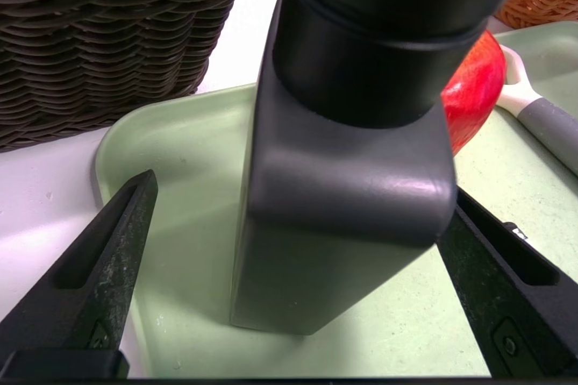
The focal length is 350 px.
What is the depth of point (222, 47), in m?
0.224
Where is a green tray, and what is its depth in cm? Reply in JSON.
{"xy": [402, 335], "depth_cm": 14.0}
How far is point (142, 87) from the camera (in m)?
0.162
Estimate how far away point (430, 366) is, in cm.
13.6
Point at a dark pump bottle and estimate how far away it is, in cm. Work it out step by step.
Position in the image: (350, 184)
Edges: (249, 136), (455, 180)
Apparent size = √((455 − 249)² + (180 − 136)²) = 211 px
Physical size ≈ 3.5 cm
Distance from the camera = focal length × physical size ÷ apparent size = 350 × 3.5 ÷ 211 = 5.8 cm
